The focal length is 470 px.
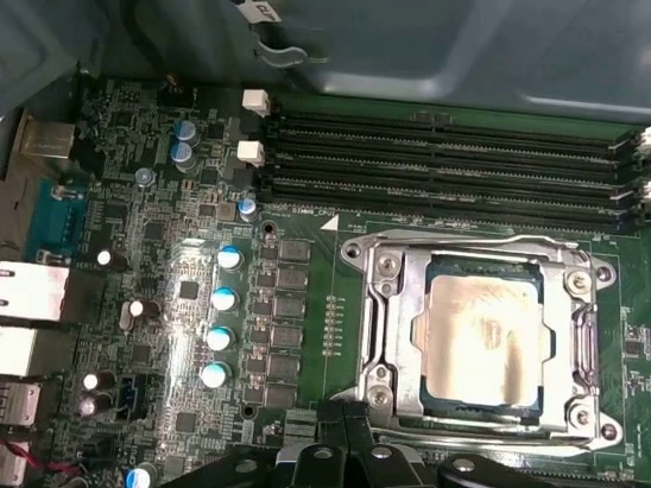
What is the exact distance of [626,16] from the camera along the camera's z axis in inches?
5.39

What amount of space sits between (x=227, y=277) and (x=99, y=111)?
3.35 inches

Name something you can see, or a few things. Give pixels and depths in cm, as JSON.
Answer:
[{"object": "cpu cover", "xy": [580, 342], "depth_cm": 16.8}, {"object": "green motherboard", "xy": [182, 295], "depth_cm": 17.0}]

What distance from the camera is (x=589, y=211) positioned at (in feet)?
0.594

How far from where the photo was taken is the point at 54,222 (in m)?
0.165

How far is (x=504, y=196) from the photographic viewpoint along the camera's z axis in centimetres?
18.2

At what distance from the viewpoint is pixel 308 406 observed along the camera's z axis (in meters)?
0.165

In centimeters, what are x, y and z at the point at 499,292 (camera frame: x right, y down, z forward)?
(6.1, 1.7, 16.8)

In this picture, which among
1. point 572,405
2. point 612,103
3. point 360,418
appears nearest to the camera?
point 360,418

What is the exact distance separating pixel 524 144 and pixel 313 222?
8.8 centimetres

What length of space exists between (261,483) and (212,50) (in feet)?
0.459

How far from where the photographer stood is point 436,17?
0.481 ft

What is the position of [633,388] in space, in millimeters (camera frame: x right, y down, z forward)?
(111, 52, 171)

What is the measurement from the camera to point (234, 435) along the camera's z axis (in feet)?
0.532

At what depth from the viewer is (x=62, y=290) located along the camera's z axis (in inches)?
5.56

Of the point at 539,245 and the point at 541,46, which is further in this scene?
the point at 539,245

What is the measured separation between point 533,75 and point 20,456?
0.204 metres

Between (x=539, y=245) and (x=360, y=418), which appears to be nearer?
(x=360, y=418)
